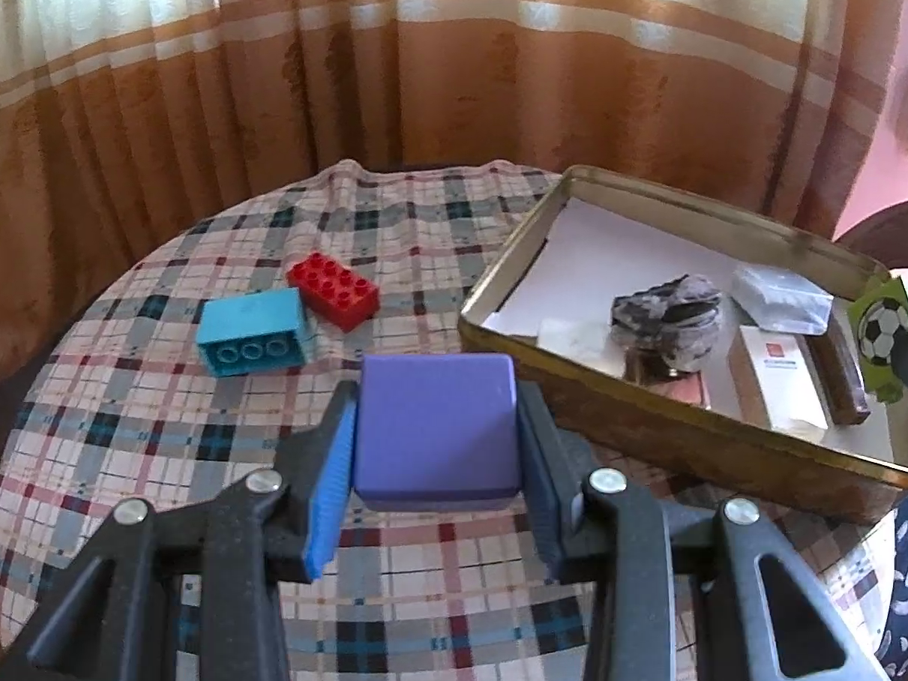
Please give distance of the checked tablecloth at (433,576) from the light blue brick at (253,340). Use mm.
165
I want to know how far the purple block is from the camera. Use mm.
101
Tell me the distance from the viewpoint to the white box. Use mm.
194
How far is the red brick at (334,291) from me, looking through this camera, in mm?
295
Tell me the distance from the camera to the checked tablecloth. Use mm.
172
